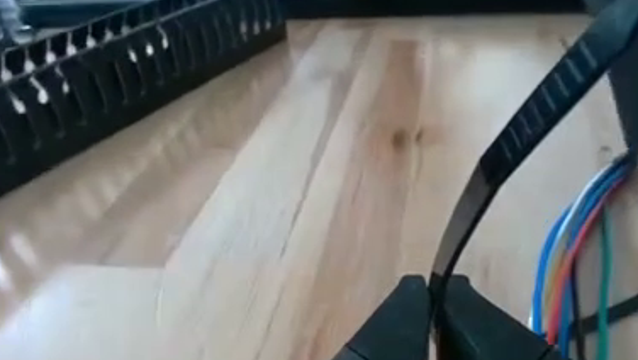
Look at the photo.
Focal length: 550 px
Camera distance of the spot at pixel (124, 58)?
About 32.2 centimetres
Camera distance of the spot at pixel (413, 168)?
About 25.4 centimetres
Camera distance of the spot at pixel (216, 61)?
About 38.3 centimetres
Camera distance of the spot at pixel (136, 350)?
About 17.9 centimetres
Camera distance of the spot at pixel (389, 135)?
About 28.5 centimetres
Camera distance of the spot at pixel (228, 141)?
About 30.0 centimetres
